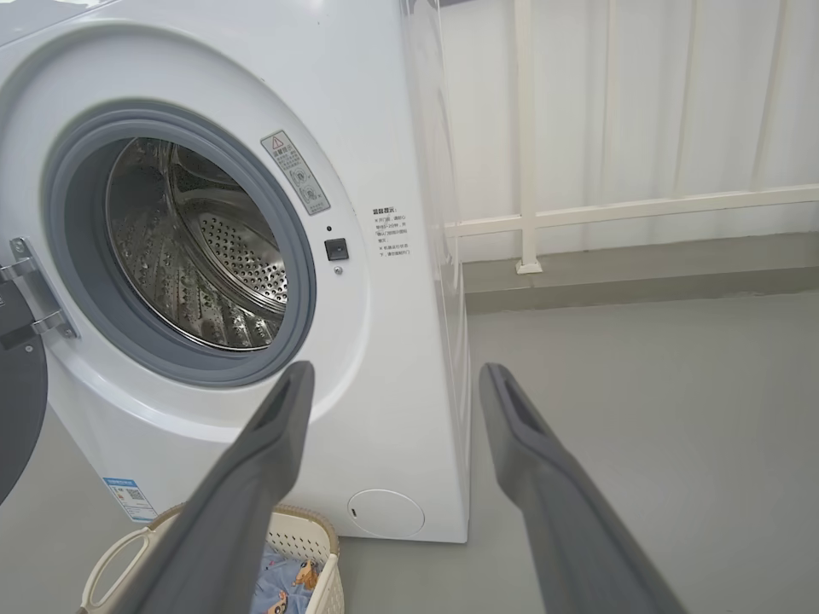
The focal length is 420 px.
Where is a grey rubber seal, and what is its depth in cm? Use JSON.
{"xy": [166, 352], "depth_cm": 53.7}
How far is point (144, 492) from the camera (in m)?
0.645
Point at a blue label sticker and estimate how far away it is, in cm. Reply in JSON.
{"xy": [124, 489], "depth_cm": 65.4}
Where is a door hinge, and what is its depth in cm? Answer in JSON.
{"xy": [26, 269], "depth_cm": 47.5}
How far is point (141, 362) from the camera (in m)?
0.529
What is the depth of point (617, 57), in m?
0.915
